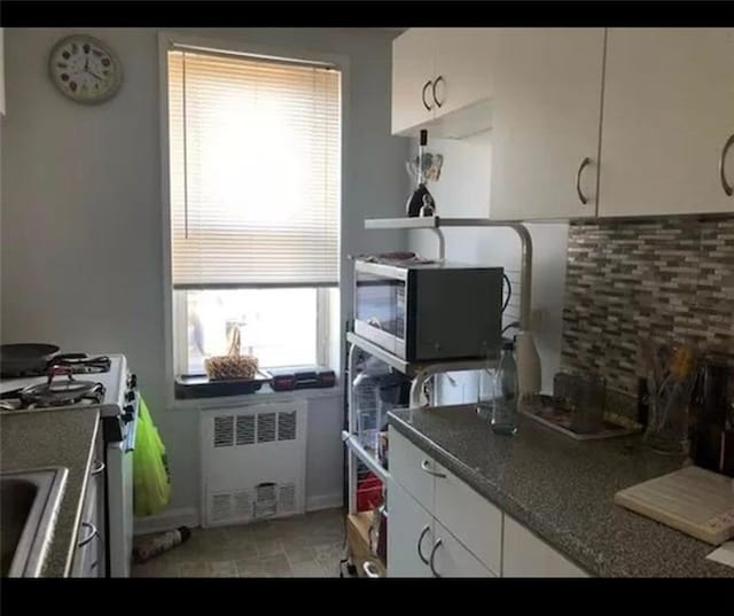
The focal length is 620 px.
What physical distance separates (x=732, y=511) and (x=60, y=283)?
99.7 inches

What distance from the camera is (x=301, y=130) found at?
9.69ft

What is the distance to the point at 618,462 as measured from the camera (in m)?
1.42

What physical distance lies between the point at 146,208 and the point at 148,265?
25cm

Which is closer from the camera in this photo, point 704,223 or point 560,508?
point 560,508

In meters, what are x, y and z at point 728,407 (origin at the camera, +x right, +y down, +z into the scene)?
(0.80, 0.22, 1.36)

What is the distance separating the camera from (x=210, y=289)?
9.45 ft

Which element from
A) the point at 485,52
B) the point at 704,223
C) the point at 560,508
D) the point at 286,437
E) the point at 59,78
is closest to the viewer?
the point at 560,508

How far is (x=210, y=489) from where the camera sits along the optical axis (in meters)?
2.92

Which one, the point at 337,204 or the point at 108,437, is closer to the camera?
the point at 108,437

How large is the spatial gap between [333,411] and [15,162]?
5.92 ft

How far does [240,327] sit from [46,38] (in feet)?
4.86

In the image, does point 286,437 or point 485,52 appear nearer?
point 485,52

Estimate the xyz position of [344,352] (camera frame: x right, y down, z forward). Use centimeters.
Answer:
(-11, 22, 310)

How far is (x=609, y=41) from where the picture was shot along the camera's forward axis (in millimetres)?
1304

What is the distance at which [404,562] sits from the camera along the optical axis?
1.78 metres

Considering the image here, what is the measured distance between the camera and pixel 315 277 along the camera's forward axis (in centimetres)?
307

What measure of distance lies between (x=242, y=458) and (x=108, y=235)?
47.0 inches

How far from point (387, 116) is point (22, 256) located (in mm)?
1792

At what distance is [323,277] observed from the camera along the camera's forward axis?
3088 mm

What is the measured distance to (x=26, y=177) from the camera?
2.55m

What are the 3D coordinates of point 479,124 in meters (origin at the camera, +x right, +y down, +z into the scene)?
(0.41, -0.66, 2.22)

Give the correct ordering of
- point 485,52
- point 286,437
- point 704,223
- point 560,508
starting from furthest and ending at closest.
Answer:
point 286,437, point 485,52, point 704,223, point 560,508
